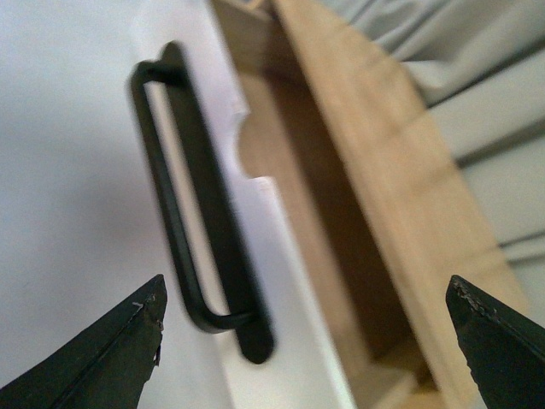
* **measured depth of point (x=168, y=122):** 22.1 cm
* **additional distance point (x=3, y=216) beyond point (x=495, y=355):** 18.2 cm
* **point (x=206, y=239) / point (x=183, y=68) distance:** 10.6 cm
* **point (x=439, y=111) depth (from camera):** 45.3 cm
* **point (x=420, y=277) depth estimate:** 21.8 cm
